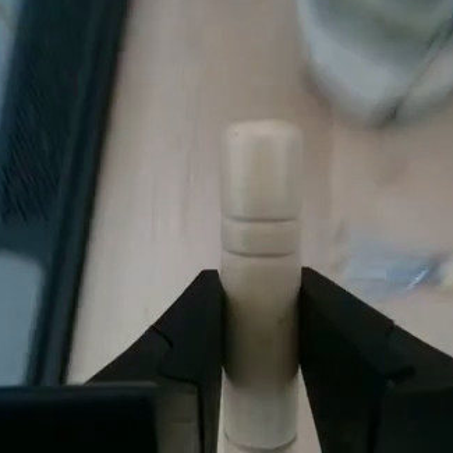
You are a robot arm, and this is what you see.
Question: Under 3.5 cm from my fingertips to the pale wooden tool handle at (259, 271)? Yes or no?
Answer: Yes.

